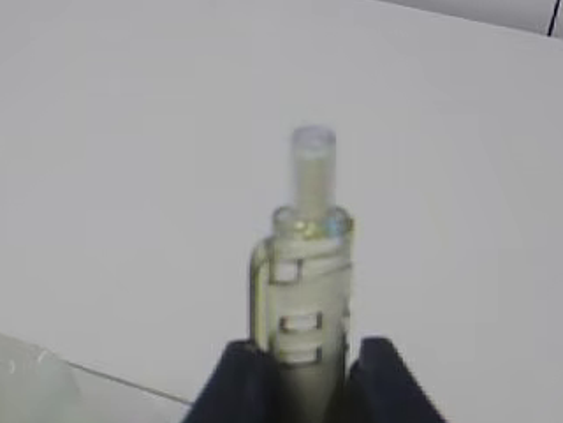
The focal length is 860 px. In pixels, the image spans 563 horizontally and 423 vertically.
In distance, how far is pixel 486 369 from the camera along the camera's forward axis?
542mm

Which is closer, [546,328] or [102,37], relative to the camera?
[546,328]

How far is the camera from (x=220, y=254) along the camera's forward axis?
61.2 centimetres

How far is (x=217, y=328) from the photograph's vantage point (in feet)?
1.837

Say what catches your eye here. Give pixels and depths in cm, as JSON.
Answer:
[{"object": "pale green pen", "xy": [299, 279], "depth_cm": 10.7}]

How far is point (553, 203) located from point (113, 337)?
1.157 feet

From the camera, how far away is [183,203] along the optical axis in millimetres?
656

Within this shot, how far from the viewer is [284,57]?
83.4 cm

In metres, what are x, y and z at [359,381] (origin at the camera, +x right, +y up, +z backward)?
(0.009, -0.020, -0.104)

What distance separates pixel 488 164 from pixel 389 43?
21.3 cm

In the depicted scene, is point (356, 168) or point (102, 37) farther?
point (102, 37)

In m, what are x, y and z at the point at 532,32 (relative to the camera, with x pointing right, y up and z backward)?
(0.272, 0.194, -0.923)

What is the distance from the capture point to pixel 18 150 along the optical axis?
0.699m

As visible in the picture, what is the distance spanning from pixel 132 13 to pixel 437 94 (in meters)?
0.328

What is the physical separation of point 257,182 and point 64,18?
0.327m

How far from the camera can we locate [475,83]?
812 mm

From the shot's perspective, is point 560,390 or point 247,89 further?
point 247,89

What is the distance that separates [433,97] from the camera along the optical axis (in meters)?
0.789
